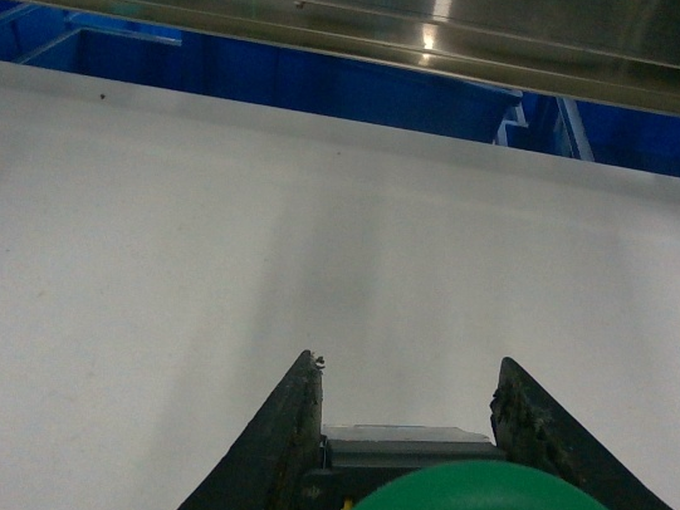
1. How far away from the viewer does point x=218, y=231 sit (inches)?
Depth: 13 inches.
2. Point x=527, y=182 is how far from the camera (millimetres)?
About 398 millimetres from the camera.
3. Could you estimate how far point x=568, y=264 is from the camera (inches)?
The camera is 14 inches from point x=568, y=264.
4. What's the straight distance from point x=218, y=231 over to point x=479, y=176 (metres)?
Estimated: 0.21 metres.
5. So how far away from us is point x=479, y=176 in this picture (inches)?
Approximately 16 inches.
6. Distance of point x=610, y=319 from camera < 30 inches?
Yes.
